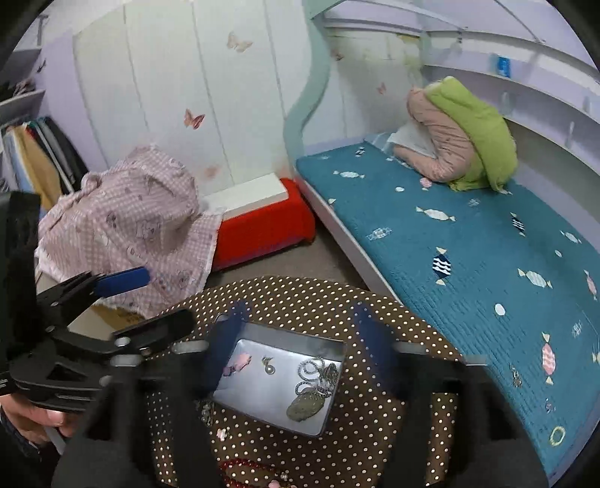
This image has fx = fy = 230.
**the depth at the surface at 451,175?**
89.6 cm

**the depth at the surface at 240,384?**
23.4 cm

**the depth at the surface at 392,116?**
139.3 cm

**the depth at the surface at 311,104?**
121.3 cm

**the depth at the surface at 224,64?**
93.1 cm

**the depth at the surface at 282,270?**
132.2 cm

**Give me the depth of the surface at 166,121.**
101.6 cm

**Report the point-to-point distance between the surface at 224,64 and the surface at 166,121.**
45.1 cm

